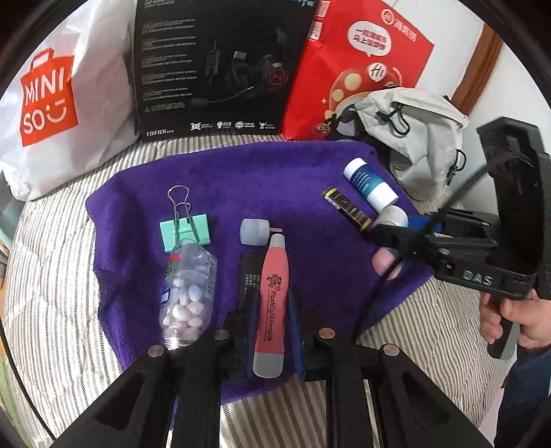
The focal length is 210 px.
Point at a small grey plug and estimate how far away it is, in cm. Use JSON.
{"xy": [254, 232], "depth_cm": 17.2}
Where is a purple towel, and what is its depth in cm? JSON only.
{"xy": [303, 179], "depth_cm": 25.1}
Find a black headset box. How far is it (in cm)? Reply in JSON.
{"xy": [220, 69], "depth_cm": 18.9}
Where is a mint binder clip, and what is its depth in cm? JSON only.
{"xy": [184, 231], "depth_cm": 16.6}
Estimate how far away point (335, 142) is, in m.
0.26
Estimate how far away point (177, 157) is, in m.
0.18
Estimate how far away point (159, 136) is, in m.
0.24
